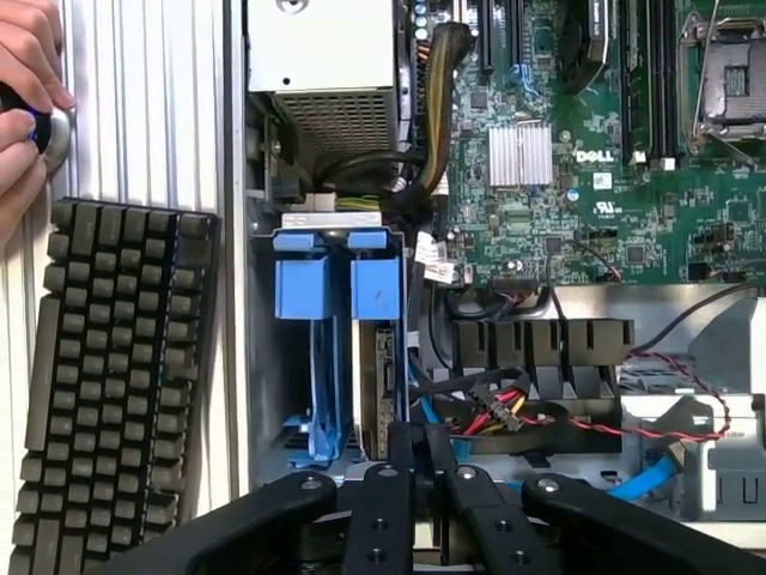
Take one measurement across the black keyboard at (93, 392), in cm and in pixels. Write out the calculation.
Actual size: about 12.1 cm
Edges: (32, 385), (194, 404)
Size in the image = sqrt((194 - 32)^2 + (404 - 385)^2) = 163 px
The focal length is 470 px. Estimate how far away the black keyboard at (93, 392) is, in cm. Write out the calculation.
Distance from the camera = focal length * actual size / size in the image = 470 * 12.1 / 163 = 34.9 cm
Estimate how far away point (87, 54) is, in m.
0.382
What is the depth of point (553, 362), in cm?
26.8
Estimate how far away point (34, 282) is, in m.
0.381
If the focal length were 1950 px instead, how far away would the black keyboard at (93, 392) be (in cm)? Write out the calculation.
Distance from the camera = focal length * actual size / size in the image = 1950 * 12.1 / 163 = 144.8 cm
